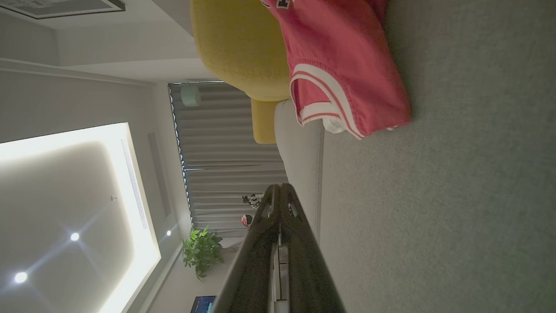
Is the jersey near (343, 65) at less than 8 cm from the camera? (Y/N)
N
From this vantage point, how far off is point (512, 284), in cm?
around 10.4 cm
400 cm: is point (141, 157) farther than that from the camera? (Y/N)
N
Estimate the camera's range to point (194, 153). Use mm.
around 3960 mm
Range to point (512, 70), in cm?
around 9.7 cm
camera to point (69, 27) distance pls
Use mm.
around 1590 mm
